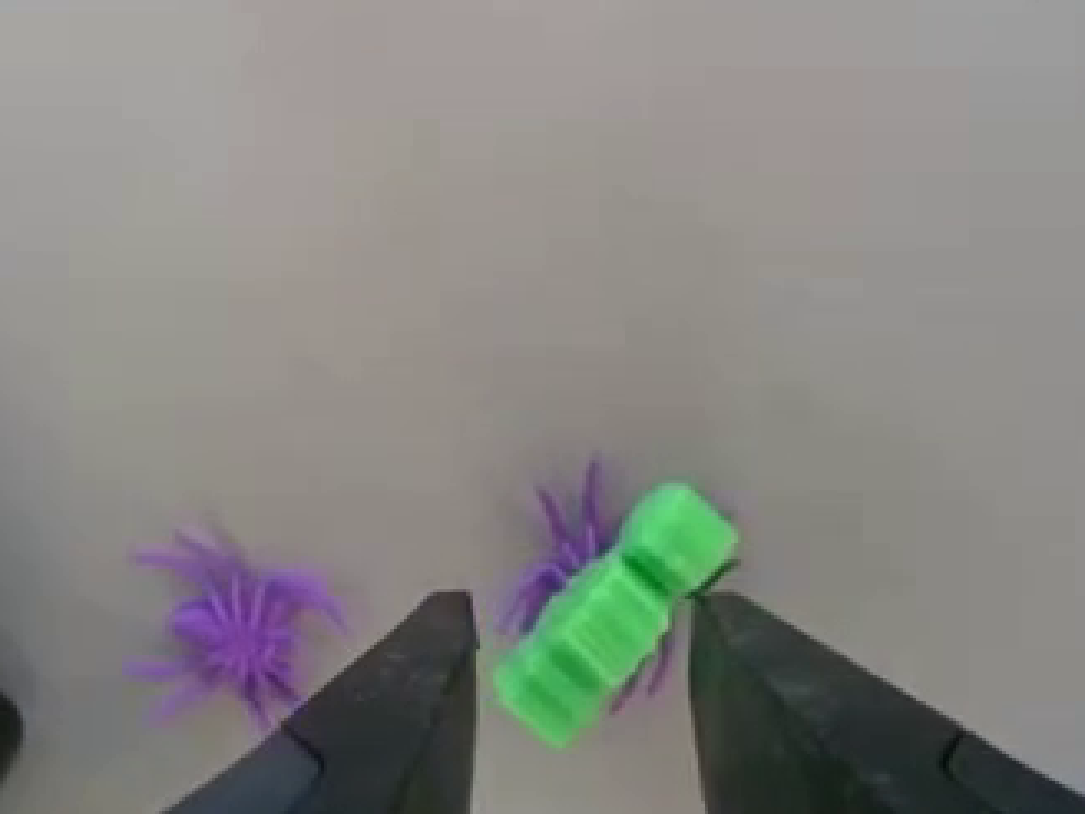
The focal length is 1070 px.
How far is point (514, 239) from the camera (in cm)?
14.4
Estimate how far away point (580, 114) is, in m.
0.140
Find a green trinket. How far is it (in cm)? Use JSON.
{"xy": [607, 613], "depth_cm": 12.9}
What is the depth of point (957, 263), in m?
0.140
